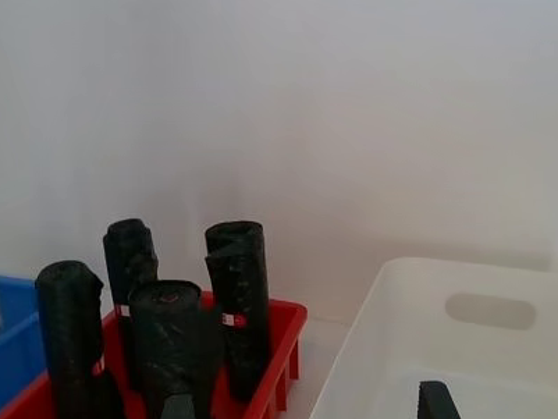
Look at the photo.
What's the z-distance of point 482,190 from the camera? Give it in meters. Round it. Format: JSON -> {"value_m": 0.52}
What depth would a depth sensor at the camera report for point 167,408? Give it in meters. Round it. Format: JSON -> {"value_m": 0.16}
Work out how far point 120,89 is from the camera's viewpoint. Give it in meters. Round it. Format: JSON -> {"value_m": 0.60}
From where this photo was taken, how far away is point 73,350? Give it in meters. Round it. Format: JSON -> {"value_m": 0.37}
what is distance of point 370,109 to the camera
Give it in meters. Round it. Format: JSON -> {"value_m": 0.52}
Distance from point 73,350 to point 167,408? Give it in meters. Round it. Format: JSON -> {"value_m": 0.25}
whether point 269,325 is farther from the viewer than point 331,170
Format: JSON -> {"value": false}
